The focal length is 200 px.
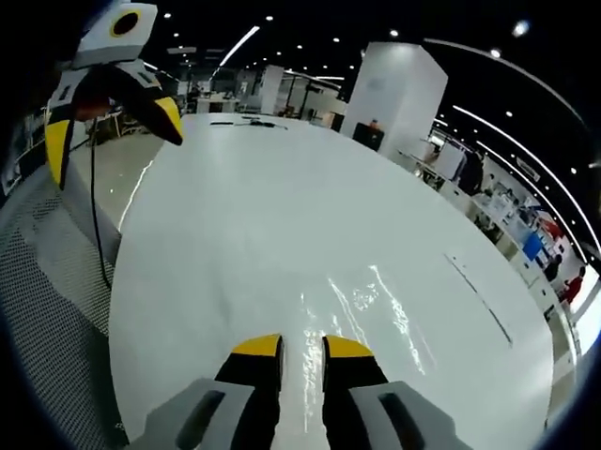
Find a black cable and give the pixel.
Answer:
[94,215]

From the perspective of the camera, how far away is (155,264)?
0.19 m

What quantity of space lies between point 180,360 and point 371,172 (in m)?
0.76

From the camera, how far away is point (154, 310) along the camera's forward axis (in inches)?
5.96

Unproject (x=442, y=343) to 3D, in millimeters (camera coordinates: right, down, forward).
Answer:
(195, 138, 195)

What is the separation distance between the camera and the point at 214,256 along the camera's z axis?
22.7 cm

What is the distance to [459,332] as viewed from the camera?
8.38 inches

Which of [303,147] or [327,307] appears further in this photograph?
[303,147]

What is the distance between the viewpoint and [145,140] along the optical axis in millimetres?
2851

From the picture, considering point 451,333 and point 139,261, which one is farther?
point 451,333

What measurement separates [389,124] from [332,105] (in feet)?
11.74

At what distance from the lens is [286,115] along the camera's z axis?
497.6 centimetres

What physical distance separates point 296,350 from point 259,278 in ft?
0.29

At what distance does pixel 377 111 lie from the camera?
1.94 metres

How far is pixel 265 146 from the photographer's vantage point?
0.63 m

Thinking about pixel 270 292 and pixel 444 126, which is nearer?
pixel 270 292

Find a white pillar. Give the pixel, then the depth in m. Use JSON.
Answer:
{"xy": [399, 93], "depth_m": 1.621}

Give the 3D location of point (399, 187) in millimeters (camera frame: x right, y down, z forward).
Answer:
(367, -204, 653)

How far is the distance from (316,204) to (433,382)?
1.160 feet
